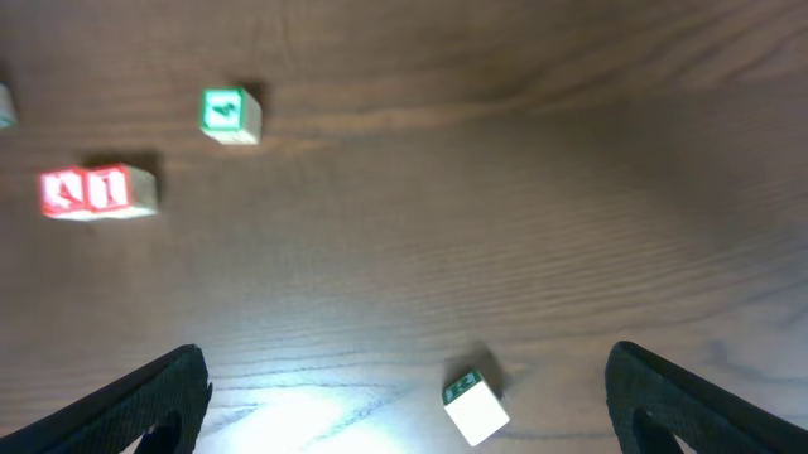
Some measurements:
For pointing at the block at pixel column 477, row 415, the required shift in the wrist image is down.
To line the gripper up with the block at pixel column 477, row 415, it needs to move 4.8 centimeters to the right.
